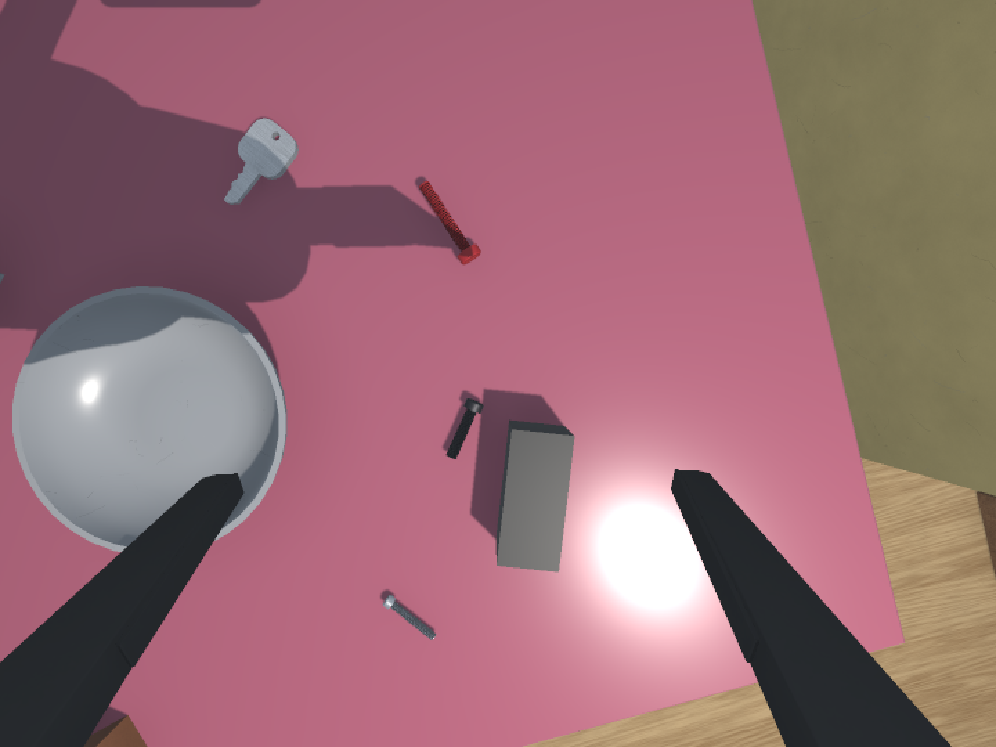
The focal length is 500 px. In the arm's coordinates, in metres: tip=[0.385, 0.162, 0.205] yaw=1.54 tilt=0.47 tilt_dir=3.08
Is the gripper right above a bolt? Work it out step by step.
Bolt: pixel (464, 426)
Going straight down, the gripper lands at: (474, 411)
Gap right in the picture: about -0.005 m
Gap up in the picture: about -0.007 m
Picture right, in the arm's axes = (cos(yaw), sin(yaw)) = (cos(1.54), sin(1.54)) = (0.031, 1.000)
Picture up, in the arm's axes = (-sin(yaw), cos(yaw)) = (-1.000, 0.031)
Move = gap right * picture right + gap up * picture up = -0.005 * (0.031, 1.000) + (-0.007) * (-1.000, 0.031) = (0.007, -0.005) m
Target = tip + move = (0.385, 0.162) + (0.007, -0.005) = (0.392, 0.157) m
Length of the move = sqrt(0.007^2 + (-0.005)^2) = 0.009 m
Lined up (within 0.02 m)? 0.009 < 0.02, so yes
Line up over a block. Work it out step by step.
Block: pixel (534, 495)
Going straight down, the gripper lands at: (474, 411)
Gap right in the picture: about 0.027 m
Gap up in the picture: about -0.035 m
Picture right, in the arm's axes = (cos(yaw), sin(yaw)) = (cos(1.54), sin(1.54)) = (0.031, 1.000)
Picture up, in the arm's axes = (-sin(yaw), cos(yaw)) = (-1.000, 0.031)
Move = gap right * picture right + gap up * picture up = 0.027 * (0.031, 1.000) + (-0.035) * (-1.000, 0.031) = (0.036, 0.026) m
Target = tip + move = (0.385, 0.162) + (0.036, 0.026) = (0.421, 0.188) m
Length of the move = sqrt(0.036^2 + 0.026^2) = 0.044 m
Lined up before moving (within 0.02 m)? 0.044 >= 0.02, so no
